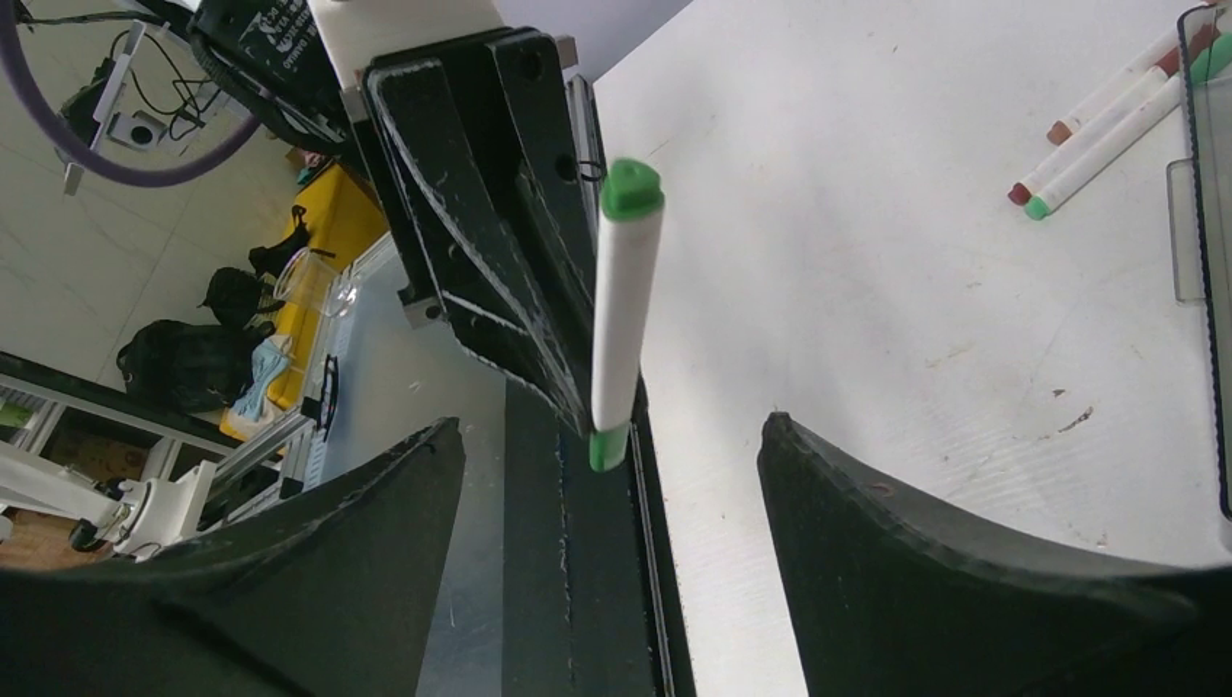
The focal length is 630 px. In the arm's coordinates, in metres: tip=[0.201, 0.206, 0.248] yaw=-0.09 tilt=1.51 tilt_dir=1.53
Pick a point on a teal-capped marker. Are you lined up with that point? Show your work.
Teal-capped marker: at (631, 196)
Spot straight below the gripper: (919, 609)
Gap right in the picture: about 0.035 m (measured parallel to the ground, though from here the point appears left of the landing spot)
Gap up in the picture: about 0.022 m
Picture right, in the arm's axes = (cos(yaw), sin(yaw)) = (cos(-0.09), sin(-0.09)) = (0.996, -0.090)
Picture up, in the arm's axes = (-sin(yaw), cos(yaw)) = (0.090, 0.996)
Move = gap right * picture right + gap up * picture up = 0.035 * (0.996, -0.090) + 0.022 * (0.090, 0.996) = (0.037, 0.019) m
Target = tip + move = (0.201, 0.206) + (0.037, 0.019) = (0.238, 0.225) m
Distance to move = sqrt(0.037^2 + 0.019^2) = 0.042 m
Lined up (within 0.02 m)? 0.042 >= 0.02, so no
